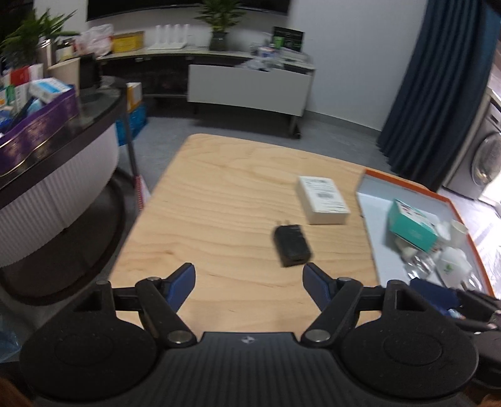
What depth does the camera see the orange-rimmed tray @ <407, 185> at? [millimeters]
About 357 mm from the camera.

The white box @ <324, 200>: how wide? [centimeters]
I'd say 6.6 cm.

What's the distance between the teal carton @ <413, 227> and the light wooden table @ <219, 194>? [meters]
Straight line: 0.278 m.

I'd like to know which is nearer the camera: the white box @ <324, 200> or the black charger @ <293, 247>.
The black charger is closer.

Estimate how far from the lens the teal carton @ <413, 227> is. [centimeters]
25.8 cm or so.

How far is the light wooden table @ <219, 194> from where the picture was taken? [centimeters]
That's 33.1 cm.

